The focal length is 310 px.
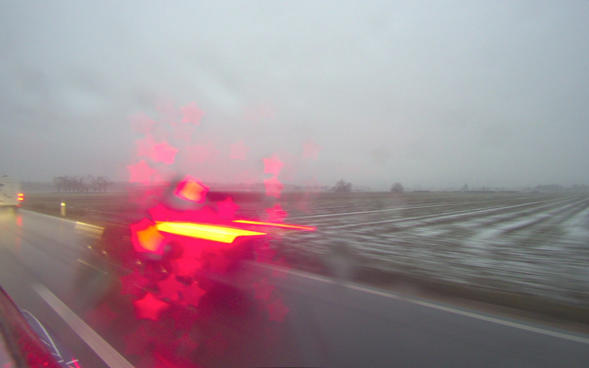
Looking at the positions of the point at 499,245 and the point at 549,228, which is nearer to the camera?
the point at 499,245

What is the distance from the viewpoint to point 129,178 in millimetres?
2886

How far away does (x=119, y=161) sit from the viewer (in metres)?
3.60

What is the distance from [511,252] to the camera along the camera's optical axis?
12546 mm

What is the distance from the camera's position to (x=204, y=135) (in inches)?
119

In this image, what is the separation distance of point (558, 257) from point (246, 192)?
44.5 ft

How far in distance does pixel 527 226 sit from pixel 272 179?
2533cm

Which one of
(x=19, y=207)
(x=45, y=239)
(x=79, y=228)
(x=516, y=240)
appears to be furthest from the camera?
(x=19, y=207)

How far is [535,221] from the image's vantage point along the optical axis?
2558cm

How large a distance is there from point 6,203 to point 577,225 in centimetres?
4018

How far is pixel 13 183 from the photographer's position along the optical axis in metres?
20.9

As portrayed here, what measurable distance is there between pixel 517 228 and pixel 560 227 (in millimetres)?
4098

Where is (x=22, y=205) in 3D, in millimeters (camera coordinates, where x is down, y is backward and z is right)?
(1481, -21230, -18557)

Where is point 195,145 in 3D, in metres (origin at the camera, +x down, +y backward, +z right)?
(-0.36, -3.00, -0.93)

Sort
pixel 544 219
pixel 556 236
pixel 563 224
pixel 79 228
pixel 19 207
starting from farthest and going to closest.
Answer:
pixel 544 219 > pixel 563 224 > pixel 19 207 > pixel 556 236 > pixel 79 228

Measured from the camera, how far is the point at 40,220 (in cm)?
1674

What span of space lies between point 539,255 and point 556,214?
90.9ft

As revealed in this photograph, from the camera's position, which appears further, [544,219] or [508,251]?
[544,219]

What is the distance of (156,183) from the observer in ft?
9.95

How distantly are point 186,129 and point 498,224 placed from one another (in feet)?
87.5

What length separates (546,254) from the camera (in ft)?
39.2

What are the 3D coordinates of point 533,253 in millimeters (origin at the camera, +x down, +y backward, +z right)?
(2725, -12093, 9602)

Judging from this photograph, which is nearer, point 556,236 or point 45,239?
point 45,239
